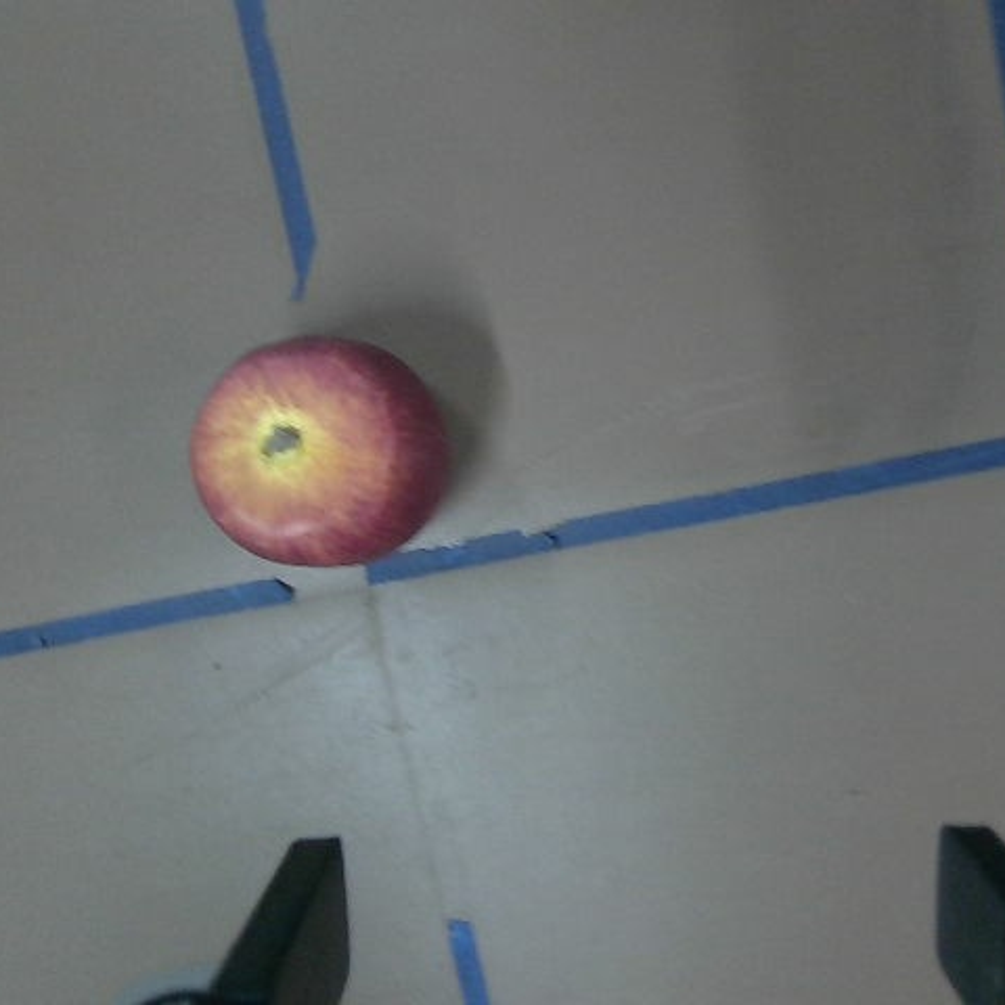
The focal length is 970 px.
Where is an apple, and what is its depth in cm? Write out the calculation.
Position in the image: (319, 438)
Edges: (191, 450), (449, 450)
Apparent size = 449 - 191 = 258 px
Real size ≈ 7.8 cm
Distance = focal length · real size / apparent size = 970 · 7.8 / 258 = 29.3 cm
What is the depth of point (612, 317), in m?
0.331
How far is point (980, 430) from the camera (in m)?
0.323
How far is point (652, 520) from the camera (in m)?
0.339
